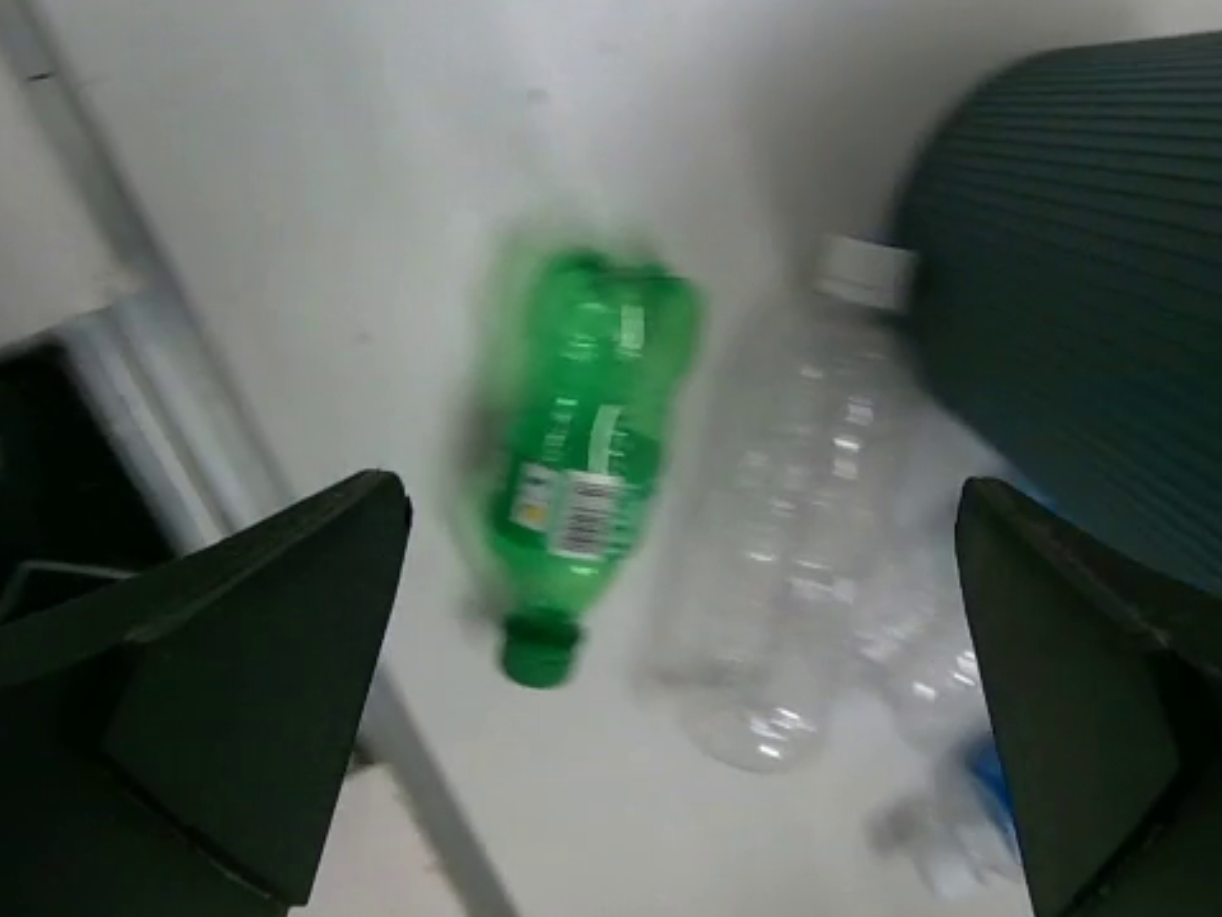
Prompt: Someone mistakenly called the smaller of these two the bigger one. Which did they call bigger, the green bottle seen at (614, 324) or the white cap seen at (869, 273)?
Response: The white cap

Prompt: Between the green bottle seen at (614, 324) and the white cap seen at (869, 273), which has the smaller pixel column number, counting from the image's left edge: the white cap seen at (869, 273) or the green bottle seen at (614, 324)?
Response: The green bottle

Prompt: Centered and lined up on top of the white cap seen at (869, 273), would the green bottle seen at (614, 324) extend past both ends of it?
Response: Yes

Prompt: To approach the white cap seen at (869, 273) from the side away from the green bottle seen at (614, 324), do I come in from the right or left, in the camera view?
Response: Right

